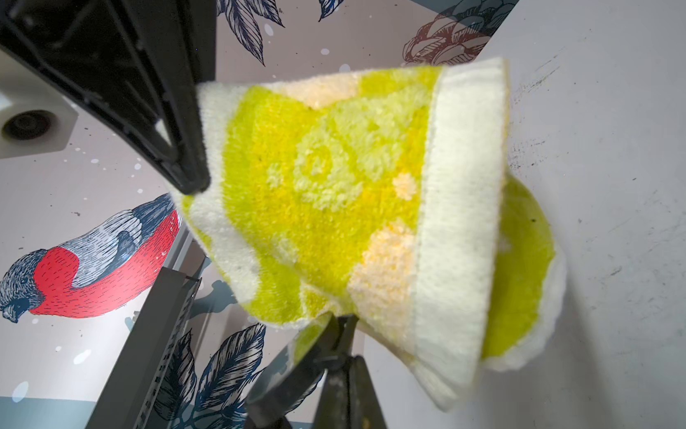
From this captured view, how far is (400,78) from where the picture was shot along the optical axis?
8.4 cm

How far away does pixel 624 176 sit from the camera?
0.21 meters

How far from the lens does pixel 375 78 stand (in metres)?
0.09

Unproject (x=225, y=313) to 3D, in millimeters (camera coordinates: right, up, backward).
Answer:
(-240, -189, -575)

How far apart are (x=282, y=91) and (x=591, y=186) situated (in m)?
0.27

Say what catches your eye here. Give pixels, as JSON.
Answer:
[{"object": "watch", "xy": [290, 373]}]

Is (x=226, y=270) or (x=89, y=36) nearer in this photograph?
(x=89, y=36)

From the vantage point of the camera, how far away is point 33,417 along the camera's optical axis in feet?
1.43

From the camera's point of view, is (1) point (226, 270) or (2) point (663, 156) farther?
(2) point (663, 156)

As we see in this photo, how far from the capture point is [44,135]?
0.478ft

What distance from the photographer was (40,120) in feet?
0.46

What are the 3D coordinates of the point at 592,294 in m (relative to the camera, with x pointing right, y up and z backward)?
(0.191, -0.057, -0.212)

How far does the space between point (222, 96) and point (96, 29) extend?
0.156ft

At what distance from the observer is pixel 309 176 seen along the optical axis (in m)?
0.09

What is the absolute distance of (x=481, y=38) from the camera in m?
0.50

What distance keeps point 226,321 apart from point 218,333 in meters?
0.02

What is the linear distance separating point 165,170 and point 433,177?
102 mm
